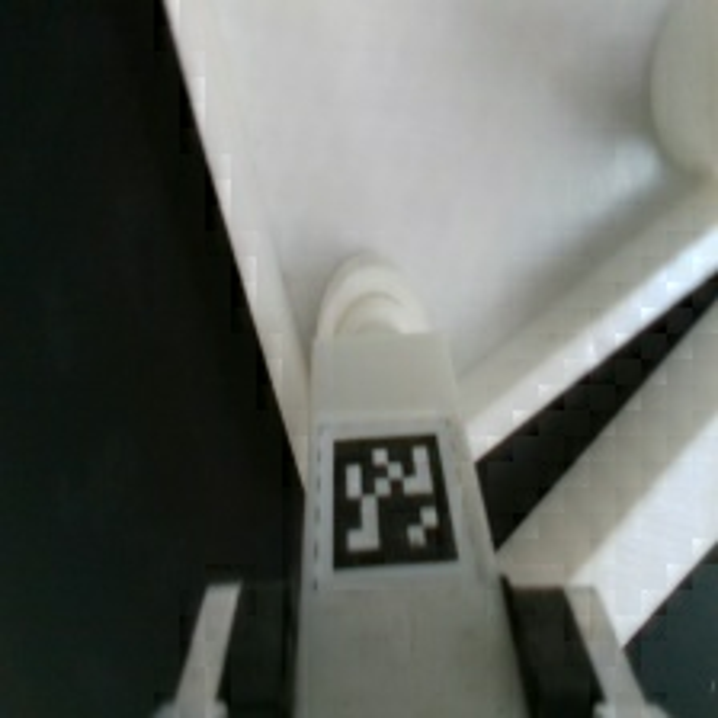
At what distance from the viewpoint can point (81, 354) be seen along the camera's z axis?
0.517 ft

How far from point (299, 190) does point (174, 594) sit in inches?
3.72

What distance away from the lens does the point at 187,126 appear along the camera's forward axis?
152 millimetres

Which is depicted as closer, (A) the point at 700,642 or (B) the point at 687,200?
(B) the point at 687,200

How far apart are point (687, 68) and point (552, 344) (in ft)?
0.204

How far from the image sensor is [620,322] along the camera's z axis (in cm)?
16.4

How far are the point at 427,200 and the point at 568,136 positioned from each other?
1.77 inches

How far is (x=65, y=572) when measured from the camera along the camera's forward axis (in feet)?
0.544

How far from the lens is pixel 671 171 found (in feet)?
0.530

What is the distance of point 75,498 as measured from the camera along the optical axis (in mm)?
163

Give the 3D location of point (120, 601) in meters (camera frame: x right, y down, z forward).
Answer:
(-0.081, 0.046, 0.168)

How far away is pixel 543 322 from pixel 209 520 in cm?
11.5

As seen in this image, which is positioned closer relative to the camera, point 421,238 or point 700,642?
point 421,238

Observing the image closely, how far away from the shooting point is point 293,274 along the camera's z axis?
0.410ft

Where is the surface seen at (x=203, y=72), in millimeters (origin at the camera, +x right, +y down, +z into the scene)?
(-38, -37, 120)

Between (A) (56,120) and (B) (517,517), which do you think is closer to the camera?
(A) (56,120)

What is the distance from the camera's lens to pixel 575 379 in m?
0.166

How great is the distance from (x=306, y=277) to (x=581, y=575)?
92 mm

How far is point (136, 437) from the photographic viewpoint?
0.162m

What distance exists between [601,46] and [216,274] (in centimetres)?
12.4

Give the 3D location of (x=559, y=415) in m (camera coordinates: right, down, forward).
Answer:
(0.065, 0.012, 0.169)
